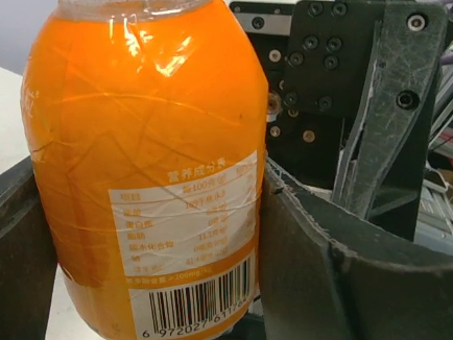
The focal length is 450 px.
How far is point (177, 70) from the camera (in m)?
0.090
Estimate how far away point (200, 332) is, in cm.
11.3
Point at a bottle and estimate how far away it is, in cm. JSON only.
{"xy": [144, 101], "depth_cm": 8.9}
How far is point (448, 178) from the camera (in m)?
1.444
